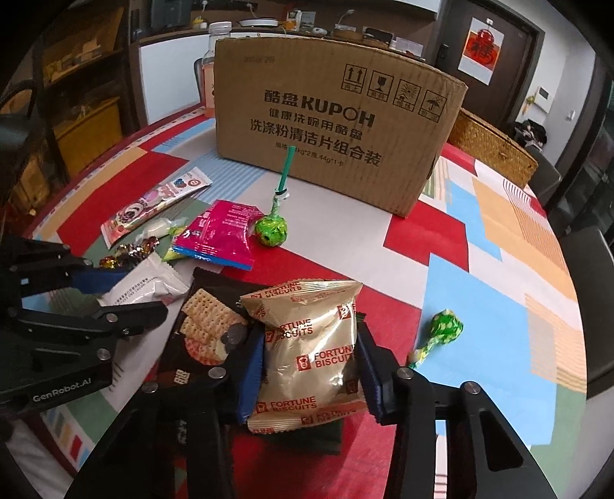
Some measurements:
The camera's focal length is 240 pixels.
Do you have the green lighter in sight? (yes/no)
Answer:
No.
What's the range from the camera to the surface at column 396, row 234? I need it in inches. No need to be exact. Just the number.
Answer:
9
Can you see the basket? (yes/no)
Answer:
Yes.
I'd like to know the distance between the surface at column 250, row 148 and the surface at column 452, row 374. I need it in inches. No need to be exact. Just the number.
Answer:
11
